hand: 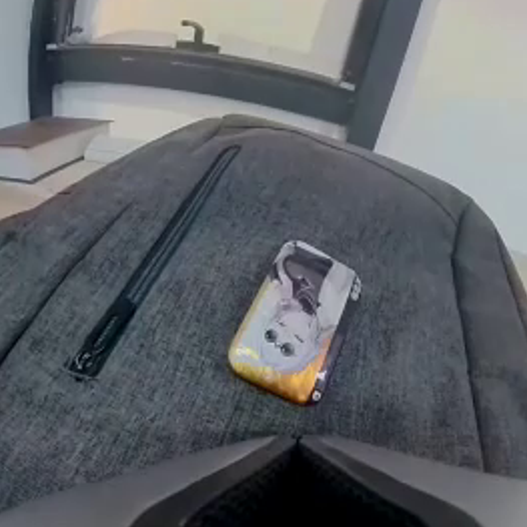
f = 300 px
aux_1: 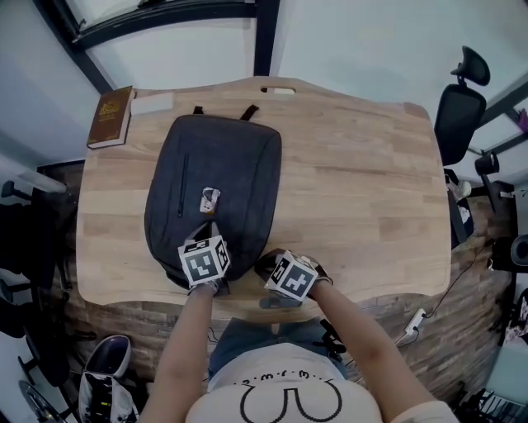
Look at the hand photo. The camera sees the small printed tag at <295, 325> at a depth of 0.132 m.
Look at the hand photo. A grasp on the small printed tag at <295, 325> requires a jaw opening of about 0.040 m.
